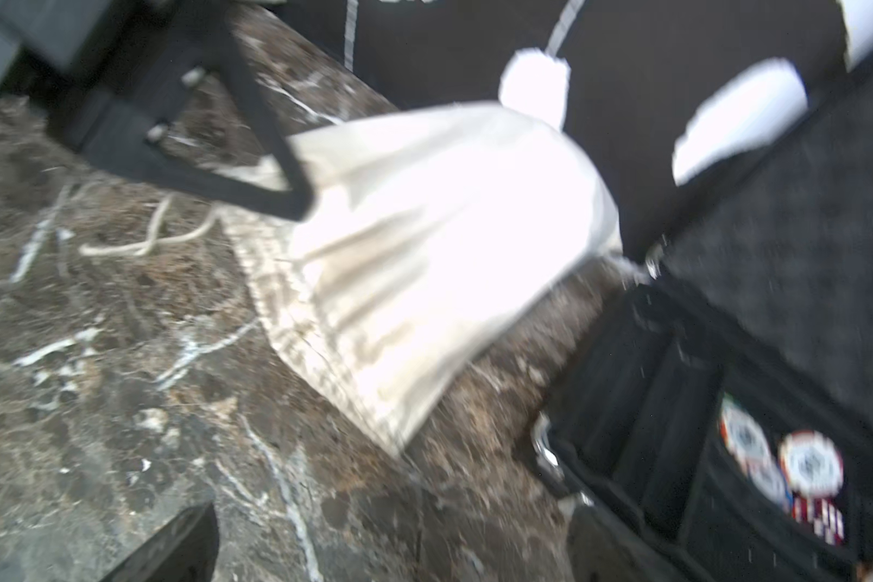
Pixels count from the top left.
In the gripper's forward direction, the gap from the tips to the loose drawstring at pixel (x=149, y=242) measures 7.5 inches.
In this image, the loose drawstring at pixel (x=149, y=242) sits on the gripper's left.
